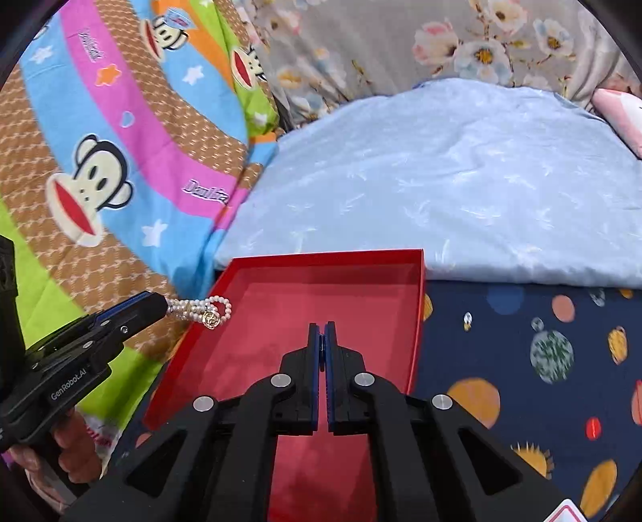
Input: I wonder if the spot at (376, 227) is further away from the camera than the spot at (506, 258). Return a boolean.
Output: true
Input: What's the depth of the spot at (314, 393) in this frame in inches? Just the number.
Output: 3
Input: Say which is more distant from the camera: the spot at (384, 86) or the spot at (524, 242).
Output: spot at (384, 86)
Input: Distance of the spot at (272, 340) from the lens in inches? Just the number.
Output: 10
Input: is the spot at (149, 321) closer than 3.2 inches to the camera
Return a boolean.
Output: false
Input: Work out how far the spot at (384, 86) is from the spot at (506, 258). Measure in inches. Just the number.
Output: 34
